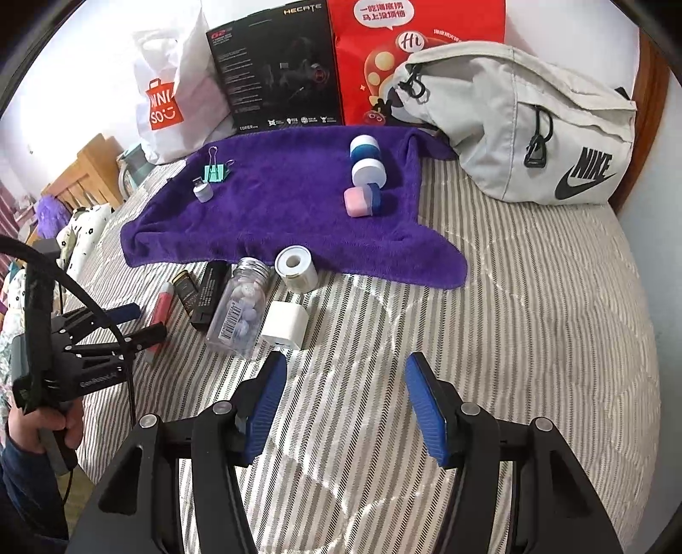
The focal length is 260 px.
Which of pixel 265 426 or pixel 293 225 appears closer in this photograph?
pixel 265 426

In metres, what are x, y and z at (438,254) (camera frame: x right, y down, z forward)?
(0.071, -0.027, 0.192)

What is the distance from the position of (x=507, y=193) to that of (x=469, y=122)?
0.089 metres

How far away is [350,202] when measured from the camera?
241mm

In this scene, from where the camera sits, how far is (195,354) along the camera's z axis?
0.653ft

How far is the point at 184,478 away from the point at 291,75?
1.675ft

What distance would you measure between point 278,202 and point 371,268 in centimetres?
14.3

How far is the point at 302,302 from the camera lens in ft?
0.707

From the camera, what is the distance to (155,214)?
0.887 feet

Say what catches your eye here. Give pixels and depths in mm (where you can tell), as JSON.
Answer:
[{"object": "purple towel", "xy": [290, 212], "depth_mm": 267}, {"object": "grey waist bag", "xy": [519, 127], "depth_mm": 173}, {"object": "white roll", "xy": [296, 268], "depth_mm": 197}, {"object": "pink highlighter", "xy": [162, 310], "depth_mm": 215}, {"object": "white charger cube", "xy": [284, 323], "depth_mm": 181}, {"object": "clear candy bottle", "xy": [242, 307]}]

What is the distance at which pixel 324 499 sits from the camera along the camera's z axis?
13.5 centimetres

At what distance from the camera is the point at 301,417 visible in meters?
0.167

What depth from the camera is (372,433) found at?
157 mm

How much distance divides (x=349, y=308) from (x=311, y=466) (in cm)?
12.5

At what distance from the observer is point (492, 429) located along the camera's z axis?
62mm

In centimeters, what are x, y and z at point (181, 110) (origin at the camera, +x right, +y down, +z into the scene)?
(-28.1, -30.6, 30.0)

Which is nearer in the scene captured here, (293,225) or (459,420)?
(459,420)

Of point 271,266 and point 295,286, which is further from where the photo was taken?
point 271,266
